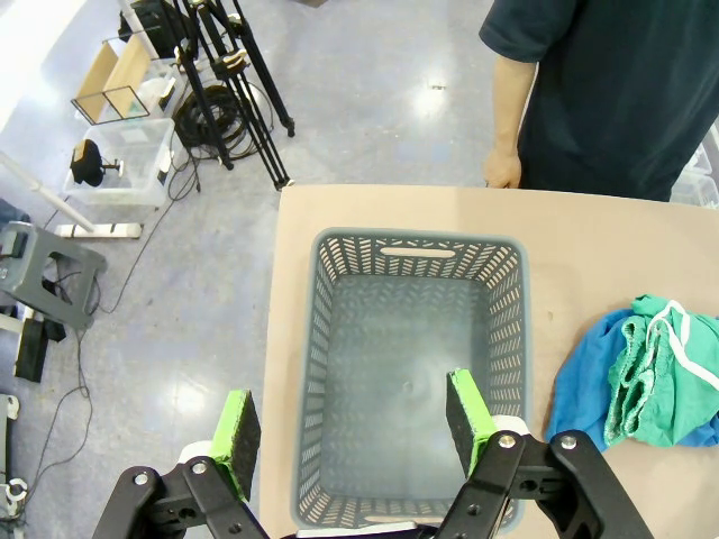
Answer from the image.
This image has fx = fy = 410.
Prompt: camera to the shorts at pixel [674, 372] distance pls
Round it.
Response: It's roughly 41 cm from the lens.

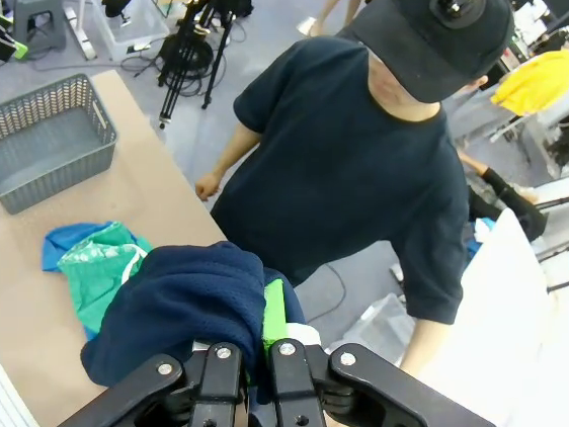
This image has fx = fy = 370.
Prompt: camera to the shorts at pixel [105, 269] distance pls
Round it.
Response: It's roughly 66 cm from the lens.

